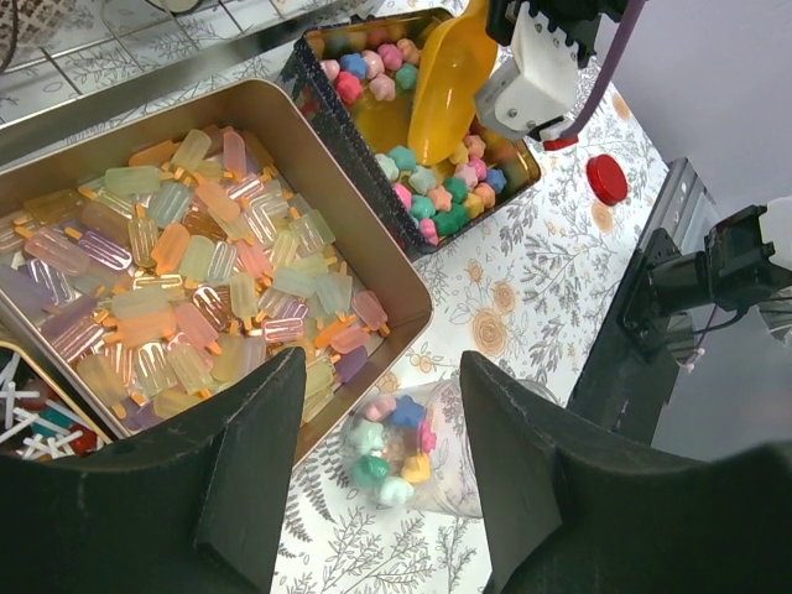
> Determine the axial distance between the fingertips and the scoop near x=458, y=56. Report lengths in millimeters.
315 mm
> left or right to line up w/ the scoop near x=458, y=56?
right
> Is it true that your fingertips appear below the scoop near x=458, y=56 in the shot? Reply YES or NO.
YES
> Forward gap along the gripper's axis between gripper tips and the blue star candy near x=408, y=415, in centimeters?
5.2 cm
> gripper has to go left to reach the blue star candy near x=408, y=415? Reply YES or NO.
NO
